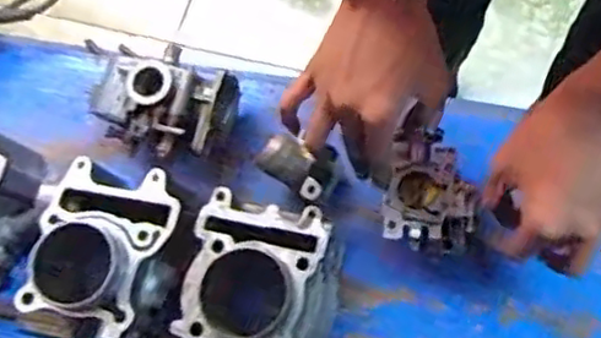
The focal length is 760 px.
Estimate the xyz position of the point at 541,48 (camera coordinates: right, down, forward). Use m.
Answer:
(0.382, -0.191, 1.153)

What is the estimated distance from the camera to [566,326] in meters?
0.589

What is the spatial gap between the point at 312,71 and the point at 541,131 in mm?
165

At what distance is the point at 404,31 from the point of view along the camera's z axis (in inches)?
19.80

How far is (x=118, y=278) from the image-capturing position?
0.597 metres

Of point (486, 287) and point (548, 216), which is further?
point (486, 287)

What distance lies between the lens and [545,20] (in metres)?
1.156

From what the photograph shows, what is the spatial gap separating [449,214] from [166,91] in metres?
0.245

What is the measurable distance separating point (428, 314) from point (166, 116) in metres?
0.265

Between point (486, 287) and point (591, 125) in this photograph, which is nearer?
point (591, 125)

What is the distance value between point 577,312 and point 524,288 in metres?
0.046

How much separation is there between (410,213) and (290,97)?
0.440ft

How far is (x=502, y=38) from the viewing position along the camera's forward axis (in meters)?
1.162

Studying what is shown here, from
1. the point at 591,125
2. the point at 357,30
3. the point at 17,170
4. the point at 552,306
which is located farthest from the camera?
the point at 17,170

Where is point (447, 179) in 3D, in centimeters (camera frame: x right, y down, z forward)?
(11.7, 0.8, 59.3)

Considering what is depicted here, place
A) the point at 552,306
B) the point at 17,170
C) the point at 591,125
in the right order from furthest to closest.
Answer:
the point at 17,170 → the point at 552,306 → the point at 591,125

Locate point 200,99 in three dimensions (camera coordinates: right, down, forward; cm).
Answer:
(-7.8, -5.6, 62.0)

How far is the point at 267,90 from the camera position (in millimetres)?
683

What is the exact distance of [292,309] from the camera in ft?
1.844

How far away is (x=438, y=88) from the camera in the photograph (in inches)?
21.08

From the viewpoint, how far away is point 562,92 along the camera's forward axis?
467mm

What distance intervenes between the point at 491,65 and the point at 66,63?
2.201ft

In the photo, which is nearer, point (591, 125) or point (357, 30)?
point (591, 125)
